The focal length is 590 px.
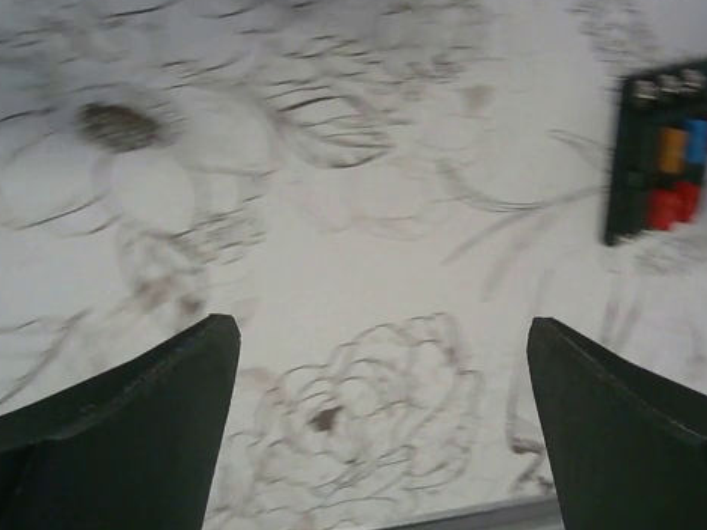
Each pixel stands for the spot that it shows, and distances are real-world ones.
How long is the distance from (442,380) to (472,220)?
85mm

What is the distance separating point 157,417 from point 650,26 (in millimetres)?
257

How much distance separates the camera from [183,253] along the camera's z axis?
0.682ft

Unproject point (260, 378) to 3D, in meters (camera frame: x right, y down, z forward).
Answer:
(-0.038, 0.047, 0.245)

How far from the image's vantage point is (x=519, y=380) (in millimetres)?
319

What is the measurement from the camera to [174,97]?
0.184 m

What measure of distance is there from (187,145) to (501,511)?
30.3 cm

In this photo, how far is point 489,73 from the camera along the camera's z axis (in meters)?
0.227

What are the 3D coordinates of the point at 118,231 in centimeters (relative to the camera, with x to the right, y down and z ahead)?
(-7.6, -1.1, 19.5)

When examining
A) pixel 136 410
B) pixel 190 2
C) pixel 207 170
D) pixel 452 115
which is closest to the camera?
pixel 136 410

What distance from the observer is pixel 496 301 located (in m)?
0.284

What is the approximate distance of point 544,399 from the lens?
133mm

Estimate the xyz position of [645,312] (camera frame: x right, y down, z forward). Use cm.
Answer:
(17.5, 2.8, 34.3)

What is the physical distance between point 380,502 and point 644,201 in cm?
20.3

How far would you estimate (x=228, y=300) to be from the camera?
0.223m

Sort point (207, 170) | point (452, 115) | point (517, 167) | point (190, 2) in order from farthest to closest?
point (517, 167) → point (452, 115) → point (207, 170) → point (190, 2)

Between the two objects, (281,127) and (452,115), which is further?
(452,115)

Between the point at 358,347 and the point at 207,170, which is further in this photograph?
the point at 358,347

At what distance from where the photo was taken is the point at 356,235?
234 mm

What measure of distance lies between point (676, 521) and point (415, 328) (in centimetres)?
19.6

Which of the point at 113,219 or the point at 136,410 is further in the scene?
the point at 113,219

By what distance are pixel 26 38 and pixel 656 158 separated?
0.794ft

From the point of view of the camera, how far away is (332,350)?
0.833ft
